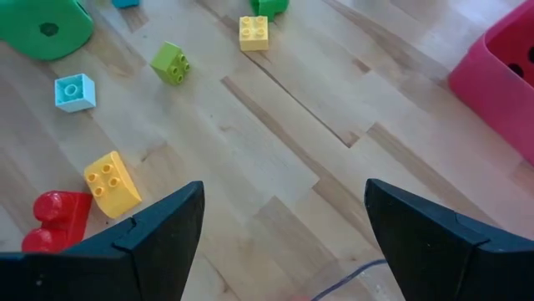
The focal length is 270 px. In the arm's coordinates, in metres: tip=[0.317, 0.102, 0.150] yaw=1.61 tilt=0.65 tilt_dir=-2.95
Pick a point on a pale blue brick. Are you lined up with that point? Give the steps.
Pale blue brick: at (73, 90)
Going straight down, the gripper lands at: (296, 215)
Error right in the image ~ -0.239 m
Error up in the image ~ 0.129 m
Image right, in the arm's axes = (cos(yaw), sin(yaw)) = (cos(1.61), sin(1.61)) = (-0.039, 0.999)
Image up, in the arm's axes = (-sin(yaw), cos(yaw)) = (-0.999, -0.039)
Move = error right * image right + error up * image up = -0.239 * (-0.039, 0.999) + 0.129 * (-0.999, -0.039) = (-0.120, -0.244) m
Target = tip + move = (0.317, 0.102) + (-0.120, -0.244) = (0.197, -0.142) m
Distance to move = sqrt((-0.120)**2 + (-0.244)**2) = 0.272 m
Lined up (within 0.02 m)? 0.272 >= 0.02, so no
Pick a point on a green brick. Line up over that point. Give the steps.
Green brick: at (171, 62)
Going straight down, the gripper lands at: (296, 215)
Error right in the image ~ -0.125 m
Error up in the image ~ 0.152 m
Image right, in the arm's axes = (cos(yaw), sin(yaw)) = (cos(1.61), sin(1.61)) = (-0.039, 0.999)
Image up, in the arm's axes = (-sin(yaw), cos(yaw)) = (-0.999, -0.039)
Move = error right * image right + error up * image up = -0.125 * (-0.039, 0.999) + 0.152 * (-0.999, -0.039) = (-0.147, -0.131) m
Target = tip + move = (0.317, 0.102) + (-0.147, -0.131) = (0.170, -0.029) m
Distance to move = sqrt((-0.147)**2 + (-0.131)**2) = 0.197 m
Lined up already (within 0.02 m)? 0.197 >= 0.02, so no
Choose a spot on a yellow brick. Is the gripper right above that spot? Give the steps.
Yellow brick: at (113, 184)
Going straight down, the gripper lands at: (296, 215)
Error right in the image ~ -0.174 m
Error up in the image ~ 0.026 m
Image right, in the arm's axes = (cos(yaw), sin(yaw)) = (cos(1.61), sin(1.61)) = (-0.039, 0.999)
Image up, in the arm's axes = (-sin(yaw), cos(yaw)) = (-0.999, -0.039)
Move = error right * image right + error up * image up = -0.174 * (-0.039, 0.999) + 0.026 * (-0.999, -0.039) = (-0.019, -0.175) m
Target = tip + move = (0.317, 0.102) + (-0.019, -0.175) = (0.298, -0.073) m
Distance to move = sqrt((-0.019)**2 + (-0.175)**2) = 0.176 m
Lined up (within 0.02 m)? 0.176 >= 0.02, so no
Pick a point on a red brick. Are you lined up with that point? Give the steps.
Red brick: at (54, 219)
Going straight down, the gripper lands at: (296, 215)
Error right in the image ~ -0.215 m
Error up in the image ~ -0.008 m
Image right, in the arm's axes = (cos(yaw), sin(yaw)) = (cos(1.61), sin(1.61)) = (-0.039, 0.999)
Image up, in the arm's axes = (-sin(yaw), cos(yaw)) = (-0.999, -0.039)
Move = error right * image right + error up * image up = -0.215 * (-0.039, 0.999) + (-0.008) * (-0.999, -0.039) = (0.016, -0.214) m
Target = tip + move = (0.317, 0.102) + (0.016, -0.214) = (0.333, -0.112) m
Distance to move = sqrt(0.016**2 + (-0.214)**2) = 0.215 m
Lined up (within 0.02 m)? 0.215 >= 0.02, so no
